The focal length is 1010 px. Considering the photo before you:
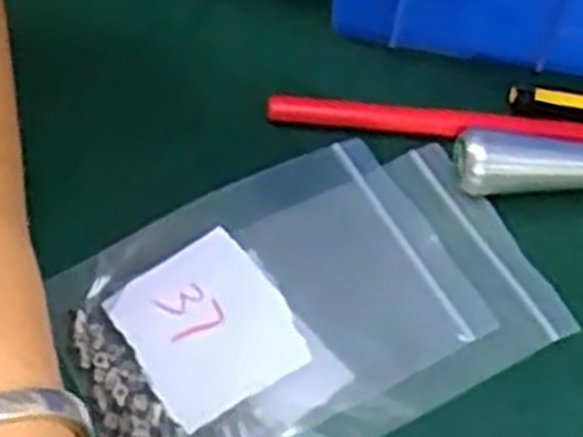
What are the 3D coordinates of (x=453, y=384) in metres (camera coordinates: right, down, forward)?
(0.048, 0.048, 0.307)

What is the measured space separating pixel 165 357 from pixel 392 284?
0.243 ft

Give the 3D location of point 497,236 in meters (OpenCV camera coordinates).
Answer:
(0.068, 0.005, 0.336)

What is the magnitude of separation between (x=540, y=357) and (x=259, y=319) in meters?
0.09

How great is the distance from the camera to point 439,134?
1.170 feet

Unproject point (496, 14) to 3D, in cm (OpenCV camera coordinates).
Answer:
(7.9, -7.9, 38.2)

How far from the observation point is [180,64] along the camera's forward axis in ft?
1.21

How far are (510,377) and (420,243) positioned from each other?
5.0cm

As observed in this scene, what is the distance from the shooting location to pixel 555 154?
0.34 m

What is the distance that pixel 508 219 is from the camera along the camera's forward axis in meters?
0.34

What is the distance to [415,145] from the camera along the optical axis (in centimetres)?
35.5

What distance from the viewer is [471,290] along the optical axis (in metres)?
0.32

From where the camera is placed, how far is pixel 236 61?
36.8cm

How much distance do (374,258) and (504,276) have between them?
4.2 cm

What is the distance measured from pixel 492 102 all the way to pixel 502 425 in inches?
4.74

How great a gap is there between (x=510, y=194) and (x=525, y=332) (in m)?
0.05

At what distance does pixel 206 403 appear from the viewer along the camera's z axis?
0.29 metres

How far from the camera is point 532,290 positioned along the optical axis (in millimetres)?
324
